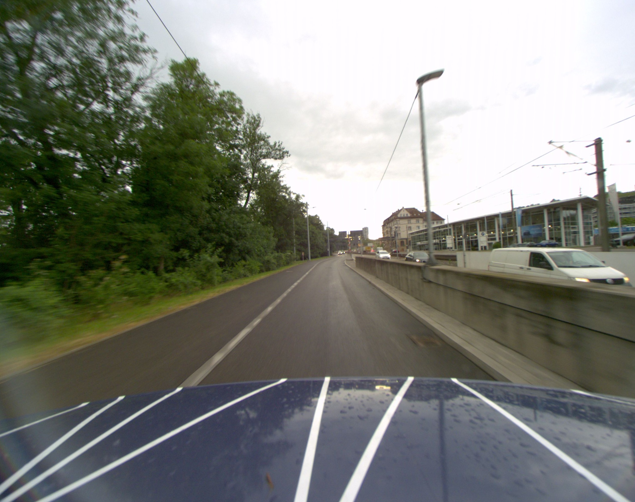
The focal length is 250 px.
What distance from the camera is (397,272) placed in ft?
27.7

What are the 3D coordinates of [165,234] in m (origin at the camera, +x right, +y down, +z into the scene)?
(-8.53, -0.95, 14.34)

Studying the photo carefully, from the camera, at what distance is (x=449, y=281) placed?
4.67 meters

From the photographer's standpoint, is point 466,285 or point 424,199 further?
point 424,199

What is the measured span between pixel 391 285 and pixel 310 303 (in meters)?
3.37

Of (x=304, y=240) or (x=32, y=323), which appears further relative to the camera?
(x=304, y=240)

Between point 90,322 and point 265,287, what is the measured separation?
20.6 feet

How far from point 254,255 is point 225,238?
7.26 metres

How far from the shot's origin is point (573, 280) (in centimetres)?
882

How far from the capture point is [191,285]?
509 inches

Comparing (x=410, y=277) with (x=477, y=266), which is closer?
(x=410, y=277)

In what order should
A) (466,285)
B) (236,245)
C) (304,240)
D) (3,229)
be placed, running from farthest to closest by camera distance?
(304,240) → (236,245) → (3,229) → (466,285)

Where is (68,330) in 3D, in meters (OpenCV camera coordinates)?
(-6.23, 1.99, 6.47)

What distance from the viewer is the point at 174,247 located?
1731 cm

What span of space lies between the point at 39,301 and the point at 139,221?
28.8 ft

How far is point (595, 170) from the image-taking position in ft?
45.8

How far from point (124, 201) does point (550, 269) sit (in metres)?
17.6

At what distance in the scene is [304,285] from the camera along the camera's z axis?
12.8m

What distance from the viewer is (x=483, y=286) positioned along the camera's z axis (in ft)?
11.8

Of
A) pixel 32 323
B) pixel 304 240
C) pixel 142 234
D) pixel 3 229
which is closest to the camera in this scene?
pixel 32 323

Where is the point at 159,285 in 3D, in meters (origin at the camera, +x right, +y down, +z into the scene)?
(-5.59, 1.24, 9.05)

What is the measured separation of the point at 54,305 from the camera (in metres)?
5.96

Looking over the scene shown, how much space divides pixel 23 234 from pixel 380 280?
18.2 meters
